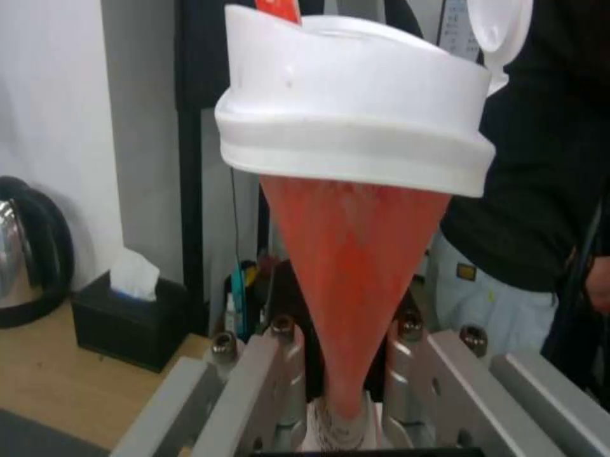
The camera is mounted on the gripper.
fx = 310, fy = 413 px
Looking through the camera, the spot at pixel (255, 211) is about 1.318 m away.
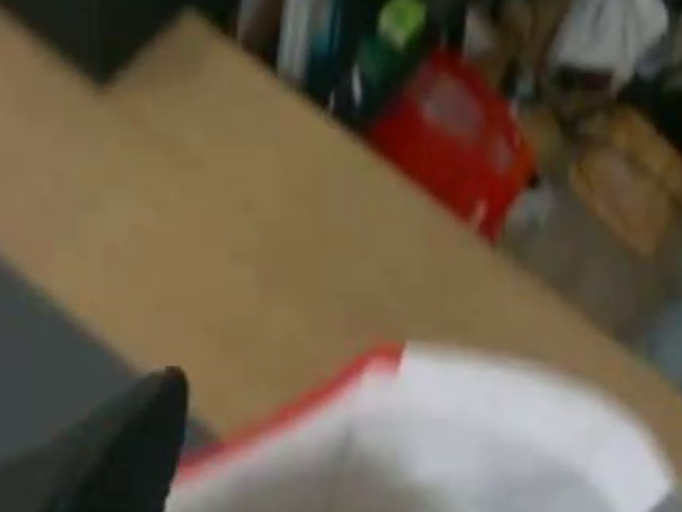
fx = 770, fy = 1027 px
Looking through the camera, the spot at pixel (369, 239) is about 0.648 m away.
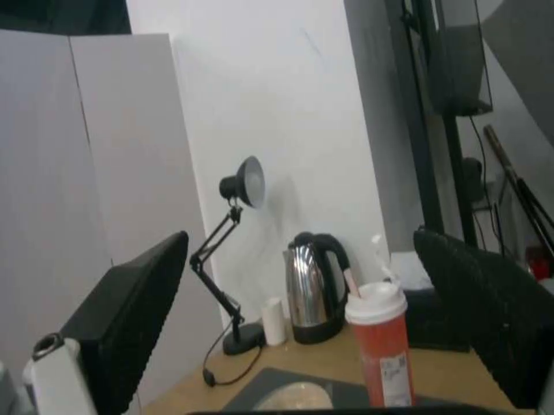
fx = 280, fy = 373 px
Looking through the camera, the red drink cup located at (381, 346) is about 0.384 m away.
